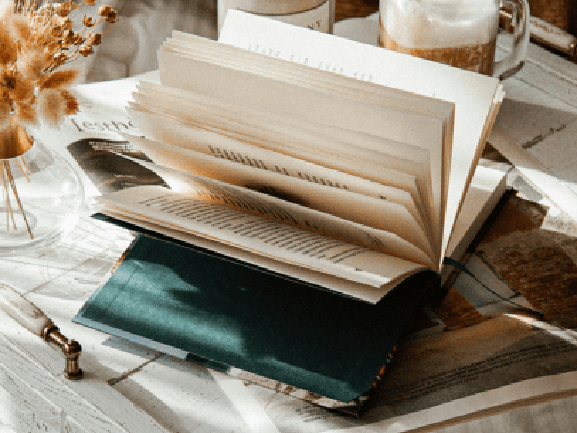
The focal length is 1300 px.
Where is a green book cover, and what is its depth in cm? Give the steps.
Position in the image: (253, 317)
Endpoints: (99, 288), (394, 345)
Apparent size = sqrt((394 - 99)**2 + (345 - 288)**2) = 300 px
True size ~ 17.3 cm
Depth = focal length * true size / apparent size = 1300 * 17.3 / 300 = 75.0 cm
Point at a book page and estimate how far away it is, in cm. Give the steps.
Position in the image: (255, 234)
Endpoints: (99, 198), (420, 269)
Apparent size = sqrt((420 - 99)**2 + (269 - 198)**2) = 329 px
True size ~ 18.5 cm
Depth = focal length * true size / apparent size = 1300 * 18.5 / 329 = 73.1 cm
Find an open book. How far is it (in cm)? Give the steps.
Position in the image: (308, 154)
Endpoints: (126, 136), (475, 168)
Apparent size = sqrt((475 - 126)**2 + (168 - 136)**2) = 350 px
True size ~ 20.0 cm
Depth = focal length * true size / apparent size = 1300 * 20.0 / 350 = 74.3 cm
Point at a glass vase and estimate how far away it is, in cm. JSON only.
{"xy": [3, 193], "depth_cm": 83.2}
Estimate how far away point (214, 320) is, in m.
0.75
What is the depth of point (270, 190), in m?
0.76
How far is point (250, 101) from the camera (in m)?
0.76
